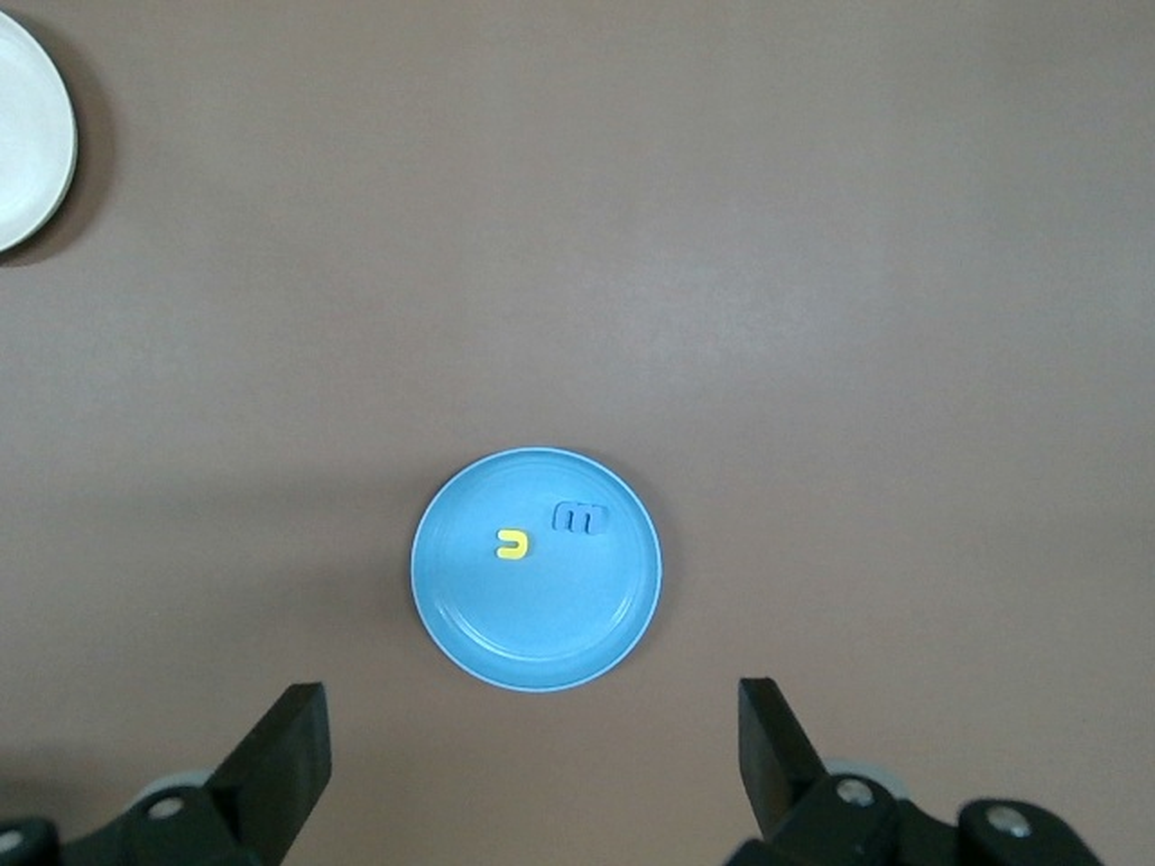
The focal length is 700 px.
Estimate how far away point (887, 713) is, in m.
0.587
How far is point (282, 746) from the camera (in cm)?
12.5
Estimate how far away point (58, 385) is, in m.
0.563
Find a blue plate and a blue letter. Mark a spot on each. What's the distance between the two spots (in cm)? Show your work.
Blue plate: pixel (598, 639), depth ≈ 57.1 cm
Blue letter: pixel (583, 522), depth ≈ 56.6 cm
Gap across the image ≈ 9.8 cm
Depth gap = 57.1 - 56.6 = 0.5 cm
Straight-line distance = √(gap across the image² + depth gap²) = √(9.8² + 0.5²) = 9.8 cm
